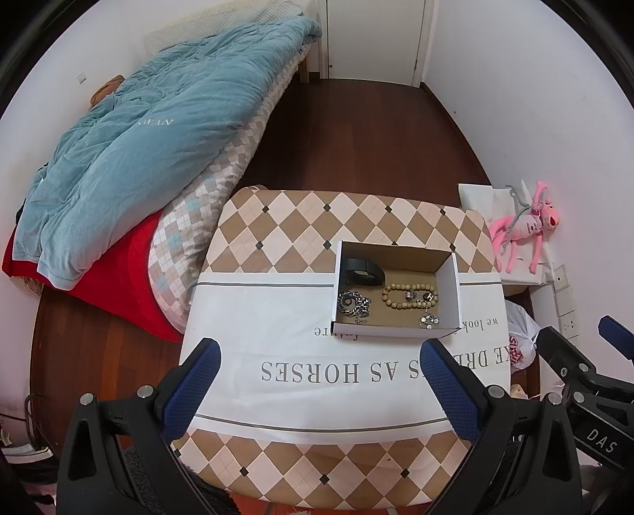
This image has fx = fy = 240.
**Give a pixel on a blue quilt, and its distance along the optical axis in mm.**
(159, 131), 365 millimeters

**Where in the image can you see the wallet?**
I'd need a view that shows the wallet, and this one doesn't.

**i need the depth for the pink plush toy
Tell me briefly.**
643 millimeters from the camera.

